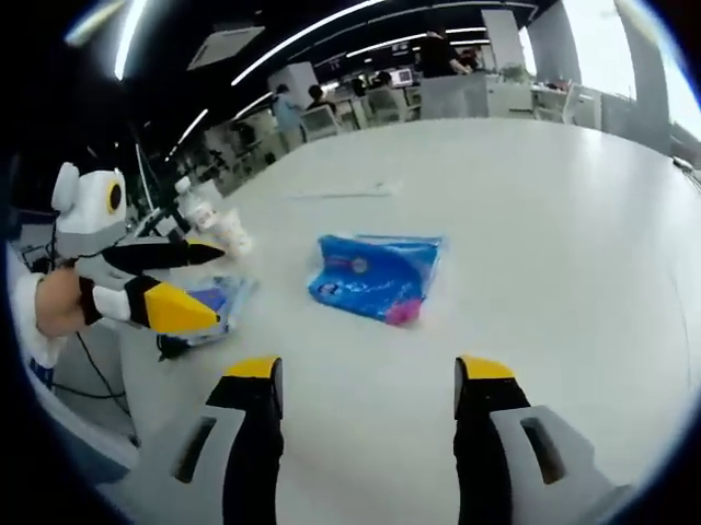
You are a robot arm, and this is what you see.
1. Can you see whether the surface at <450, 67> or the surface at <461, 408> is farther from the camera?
The surface at <450, 67>.
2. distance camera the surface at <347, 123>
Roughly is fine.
114 inches.
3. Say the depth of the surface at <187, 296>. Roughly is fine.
4 inches.
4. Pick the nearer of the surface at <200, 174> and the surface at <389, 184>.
The surface at <389, 184>.
